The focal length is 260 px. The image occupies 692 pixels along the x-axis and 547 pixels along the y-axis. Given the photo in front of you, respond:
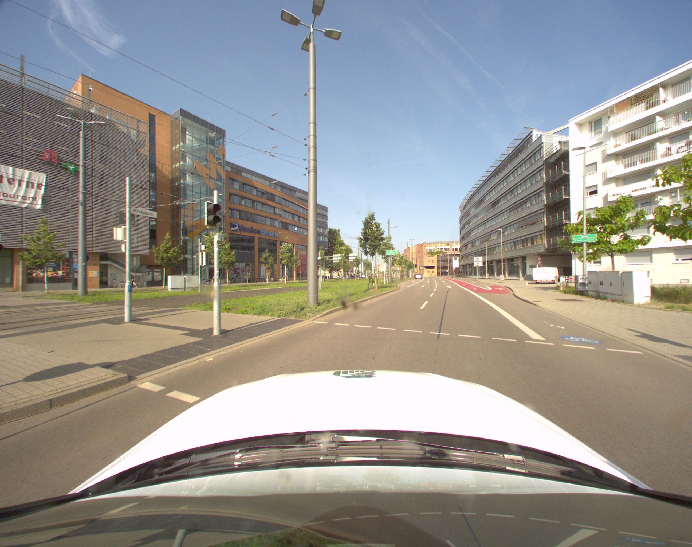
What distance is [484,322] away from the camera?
799cm

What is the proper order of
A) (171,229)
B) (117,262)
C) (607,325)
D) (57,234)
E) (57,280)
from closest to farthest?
(607,325) < (57,234) < (57,280) < (117,262) < (171,229)

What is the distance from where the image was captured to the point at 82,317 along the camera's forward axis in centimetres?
926

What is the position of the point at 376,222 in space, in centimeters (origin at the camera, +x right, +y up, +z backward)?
(202, 385, -2021)

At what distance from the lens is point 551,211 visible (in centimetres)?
3889

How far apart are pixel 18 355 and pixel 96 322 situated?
3.99m

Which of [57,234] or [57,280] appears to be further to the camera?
[57,280]

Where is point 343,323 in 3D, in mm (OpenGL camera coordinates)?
(-206, -1519, -7788)

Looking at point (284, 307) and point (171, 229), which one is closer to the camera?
point (284, 307)

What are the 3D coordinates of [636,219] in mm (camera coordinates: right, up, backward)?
(17671, 3196, -16014)

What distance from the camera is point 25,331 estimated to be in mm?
6637

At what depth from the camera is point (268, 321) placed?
782 cm

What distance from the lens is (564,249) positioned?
61.9 feet

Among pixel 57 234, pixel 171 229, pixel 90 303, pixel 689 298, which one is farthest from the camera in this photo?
pixel 171 229

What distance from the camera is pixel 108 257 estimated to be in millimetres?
35131

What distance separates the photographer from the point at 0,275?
28.2 metres

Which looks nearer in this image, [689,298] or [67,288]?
[689,298]

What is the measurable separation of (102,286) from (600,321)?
4897 cm

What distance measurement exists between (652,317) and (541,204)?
127 ft

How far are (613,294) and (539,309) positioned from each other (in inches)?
178

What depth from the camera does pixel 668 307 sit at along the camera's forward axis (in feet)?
30.2

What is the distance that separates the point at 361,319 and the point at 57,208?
41.4 metres

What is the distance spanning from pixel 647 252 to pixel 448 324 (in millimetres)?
36385
